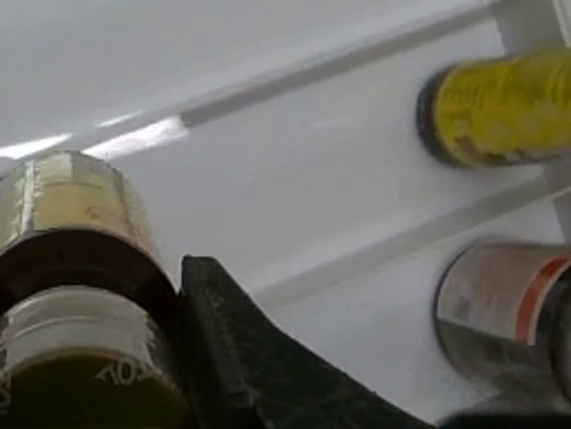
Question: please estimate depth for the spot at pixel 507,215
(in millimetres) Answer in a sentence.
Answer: The range from the camera to the spot at pixel 507,215 is 395 millimetres.

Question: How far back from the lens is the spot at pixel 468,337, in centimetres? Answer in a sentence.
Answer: In this image, the depth of the spot at pixel 468,337 is roughly 36 centimetres.

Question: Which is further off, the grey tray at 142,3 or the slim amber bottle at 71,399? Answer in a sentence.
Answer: Of the grey tray at 142,3 and the slim amber bottle at 71,399, the camera is farther from the grey tray.

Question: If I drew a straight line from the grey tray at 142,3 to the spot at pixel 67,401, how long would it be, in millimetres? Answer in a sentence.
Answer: The actual distance between the grey tray at 142,3 and the spot at pixel 67,401 is close to 254 millimetres.

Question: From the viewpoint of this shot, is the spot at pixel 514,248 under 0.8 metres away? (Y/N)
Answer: Y

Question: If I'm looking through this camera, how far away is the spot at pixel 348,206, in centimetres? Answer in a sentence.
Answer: Seen from the camera, the spot at pixel 348,206 lies at a depth of 37 centimetres.

